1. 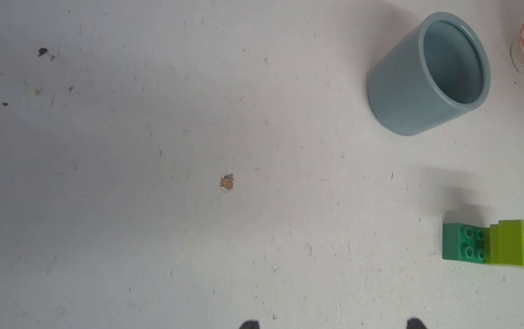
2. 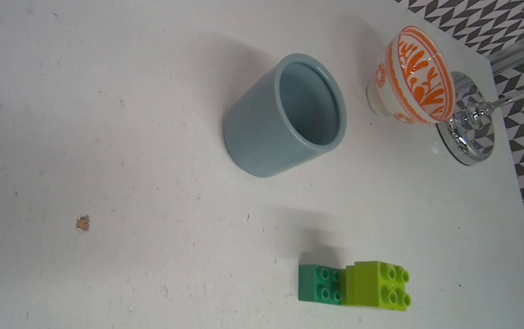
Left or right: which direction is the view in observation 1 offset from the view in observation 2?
left
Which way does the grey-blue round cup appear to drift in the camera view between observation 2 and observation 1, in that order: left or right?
right
